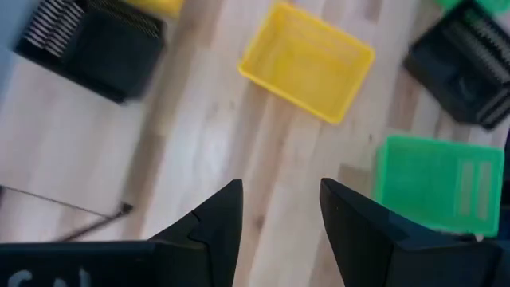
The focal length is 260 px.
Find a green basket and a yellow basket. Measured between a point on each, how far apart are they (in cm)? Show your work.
Green basket: at (440, 176), depth ≈ 38.3 cm
Yellow basket: at (307, 60), depth ≈ 39.6 cm
Difference across the image ≈ 26.5 cm
Depth difference = 39.6 - 38.3 = 1.3 cm
Straight-line distance = √(difference across the image² + depth difference²) = √(26.5² + 1.3²) = 26.5 cm
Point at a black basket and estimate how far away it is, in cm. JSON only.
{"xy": [91, 39], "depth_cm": 36.2}
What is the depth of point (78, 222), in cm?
39.1
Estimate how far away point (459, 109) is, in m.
0.364
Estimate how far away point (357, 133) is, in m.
0.393
